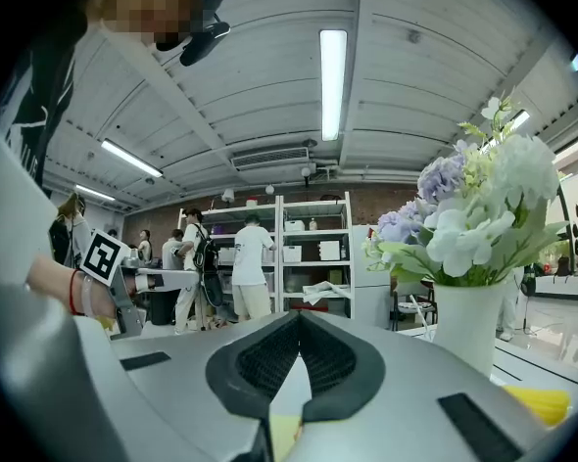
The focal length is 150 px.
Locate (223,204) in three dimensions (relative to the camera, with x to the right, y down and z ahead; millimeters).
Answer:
(-1411, -587, 3072)

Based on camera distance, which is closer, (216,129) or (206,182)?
(216,129)

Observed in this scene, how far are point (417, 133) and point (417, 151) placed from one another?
1.607 feet

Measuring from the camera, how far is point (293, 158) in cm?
216.8

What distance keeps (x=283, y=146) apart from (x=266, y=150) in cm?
28.9

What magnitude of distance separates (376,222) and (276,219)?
5.940ft

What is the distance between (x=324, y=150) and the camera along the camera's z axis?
2.360 m

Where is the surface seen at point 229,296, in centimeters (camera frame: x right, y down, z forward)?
(-90.7, 97.3, 205.2)

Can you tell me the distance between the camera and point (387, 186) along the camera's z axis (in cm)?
252.7

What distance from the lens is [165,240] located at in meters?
3.349

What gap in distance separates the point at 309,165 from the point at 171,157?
8.552 ft

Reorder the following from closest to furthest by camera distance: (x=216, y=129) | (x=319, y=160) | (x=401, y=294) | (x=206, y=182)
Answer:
(x=401, y=294) → (x=216, y=129) → (x=319, y=160) → (x=206, y=182)

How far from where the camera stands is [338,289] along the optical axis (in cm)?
176.0

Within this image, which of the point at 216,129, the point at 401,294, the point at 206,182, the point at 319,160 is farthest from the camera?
the point at 206,182

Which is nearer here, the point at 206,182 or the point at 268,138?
the point at 268,138

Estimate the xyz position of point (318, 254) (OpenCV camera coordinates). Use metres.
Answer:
(0.512, 0.414, 2.479)

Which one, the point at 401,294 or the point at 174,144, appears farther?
the point at 174,144

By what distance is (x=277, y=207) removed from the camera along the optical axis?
214.7 cm

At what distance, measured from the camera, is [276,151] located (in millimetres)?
2127

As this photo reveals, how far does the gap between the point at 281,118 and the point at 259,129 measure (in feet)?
1.281

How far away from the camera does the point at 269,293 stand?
1935 mm

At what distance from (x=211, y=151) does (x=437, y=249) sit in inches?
105.02

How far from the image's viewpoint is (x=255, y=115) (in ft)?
5.649
